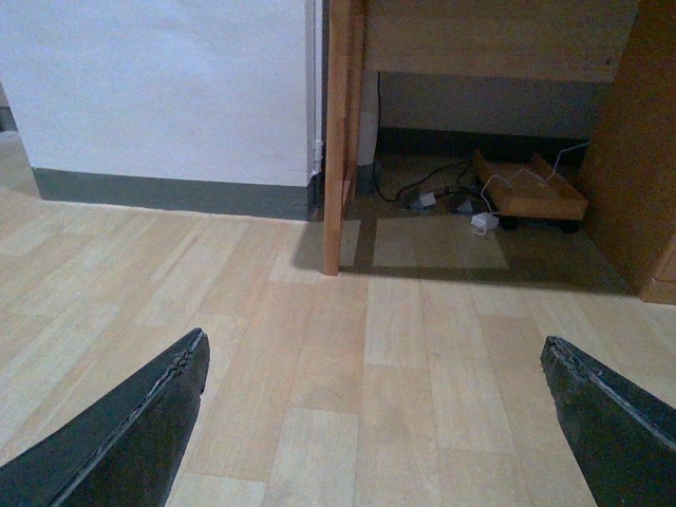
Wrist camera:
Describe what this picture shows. Two dark gripper fingers reach over a pale wood-look floor towards a wooden desk, with cables and a low wooden platform on wheels beneath it.
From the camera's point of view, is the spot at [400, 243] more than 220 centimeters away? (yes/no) No.
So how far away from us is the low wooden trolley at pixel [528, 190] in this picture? Maybe 135.3 centimeters.
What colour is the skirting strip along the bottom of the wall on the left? Dark grey
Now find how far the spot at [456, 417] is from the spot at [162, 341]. 56.6 centimeters
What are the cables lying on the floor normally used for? Carrying power or signals to devices
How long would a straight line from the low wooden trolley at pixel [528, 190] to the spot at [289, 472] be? Roughly 114.3 centimeters in a straight line.
